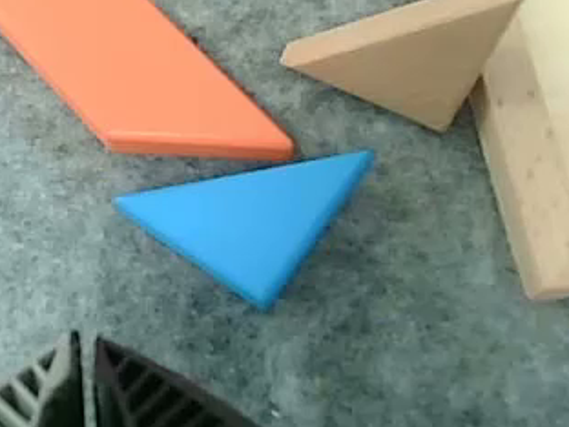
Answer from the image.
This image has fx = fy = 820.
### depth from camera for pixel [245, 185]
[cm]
Maybe 15 centimetres.

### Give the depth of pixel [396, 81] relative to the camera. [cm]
I'd estimate 16 centimetres.

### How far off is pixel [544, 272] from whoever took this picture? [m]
Close to 0.15 metres.

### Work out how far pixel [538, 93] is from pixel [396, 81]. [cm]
About 3 centimetres apart.

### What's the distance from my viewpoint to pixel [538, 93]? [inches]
Its depth is about 6 inches.

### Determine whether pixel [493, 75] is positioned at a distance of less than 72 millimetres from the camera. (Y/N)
N

